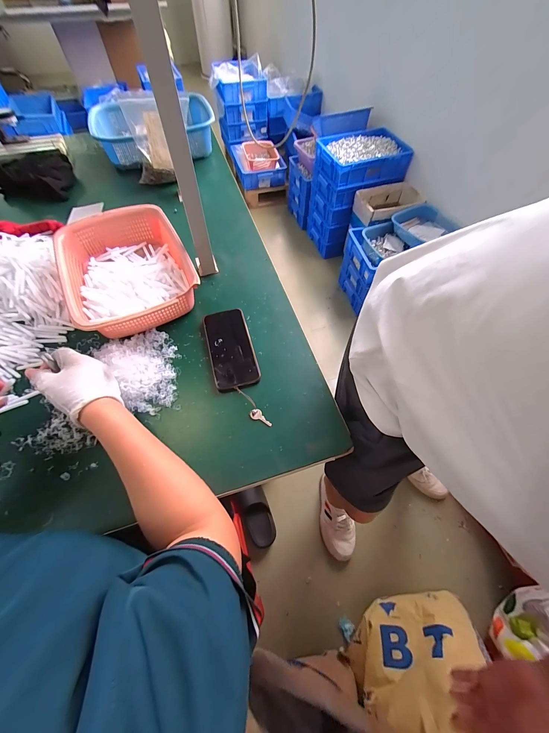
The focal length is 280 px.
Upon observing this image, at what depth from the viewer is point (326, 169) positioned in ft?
4.547

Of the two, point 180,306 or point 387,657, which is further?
point 387,657

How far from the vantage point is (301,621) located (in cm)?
83.9

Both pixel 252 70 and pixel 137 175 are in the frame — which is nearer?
pixel 137 175

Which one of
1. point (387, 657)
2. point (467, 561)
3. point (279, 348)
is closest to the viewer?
point (279, 348)

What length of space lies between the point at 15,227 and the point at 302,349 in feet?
2.262

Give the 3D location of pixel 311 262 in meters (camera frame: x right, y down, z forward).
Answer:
(0.227, -0.629, 1.668)

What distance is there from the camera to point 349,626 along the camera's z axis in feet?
2.747

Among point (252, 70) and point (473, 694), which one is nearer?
point (473, 694)

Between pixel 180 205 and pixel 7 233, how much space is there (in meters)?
0.376

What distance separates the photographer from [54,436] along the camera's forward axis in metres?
0.412

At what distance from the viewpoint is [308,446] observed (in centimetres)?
40.9

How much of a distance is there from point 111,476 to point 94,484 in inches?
0.94

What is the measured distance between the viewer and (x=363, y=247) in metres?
1.345

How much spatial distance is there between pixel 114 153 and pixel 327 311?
1.092 metres

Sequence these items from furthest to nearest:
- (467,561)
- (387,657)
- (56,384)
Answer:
1. (467,561)
2. (387,657)
3. (56,384)

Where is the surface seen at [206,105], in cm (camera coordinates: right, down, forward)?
(-19.3, -73.9, 78.1)

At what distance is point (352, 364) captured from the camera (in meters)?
0.400

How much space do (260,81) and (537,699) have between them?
8.356 feet

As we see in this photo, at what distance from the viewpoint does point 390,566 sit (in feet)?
3.055

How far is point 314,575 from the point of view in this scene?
2.941 ft

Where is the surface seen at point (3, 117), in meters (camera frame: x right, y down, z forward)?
(-0.697, -0.639, 0.707)

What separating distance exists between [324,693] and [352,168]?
5.558 feet
